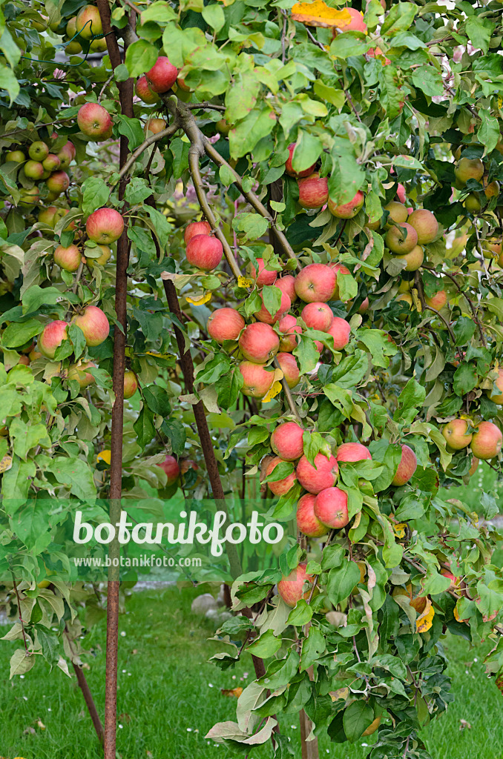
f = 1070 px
Relative to the camera, the ripe apple at (309, 517) sits at a depth of 1.9 m.
